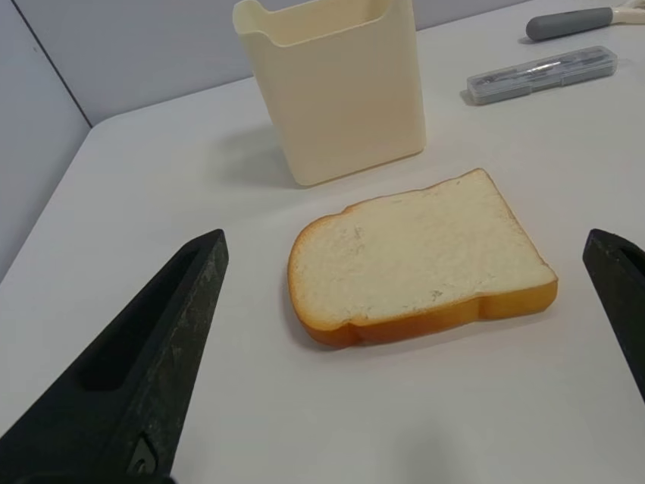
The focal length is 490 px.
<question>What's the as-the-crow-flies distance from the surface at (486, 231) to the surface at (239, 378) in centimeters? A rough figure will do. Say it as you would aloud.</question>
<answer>Sixteen centimetres.</answer>
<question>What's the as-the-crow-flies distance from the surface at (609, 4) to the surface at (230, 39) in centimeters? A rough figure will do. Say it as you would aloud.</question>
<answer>Forty-four centimetres.</answer>
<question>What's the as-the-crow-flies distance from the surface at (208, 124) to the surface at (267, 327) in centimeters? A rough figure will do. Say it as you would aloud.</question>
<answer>Thirty-two centimetres.</answer>
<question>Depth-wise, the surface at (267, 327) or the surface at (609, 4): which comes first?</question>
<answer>The surface at (267, 327).</answer>
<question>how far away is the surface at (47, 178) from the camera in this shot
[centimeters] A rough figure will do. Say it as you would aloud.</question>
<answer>Fifty-two centimetres.</answer>
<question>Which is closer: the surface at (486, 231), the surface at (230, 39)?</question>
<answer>The surface at (486, 231).</answer>
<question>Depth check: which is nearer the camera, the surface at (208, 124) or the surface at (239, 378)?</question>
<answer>The surface at (239, 378).</answer>
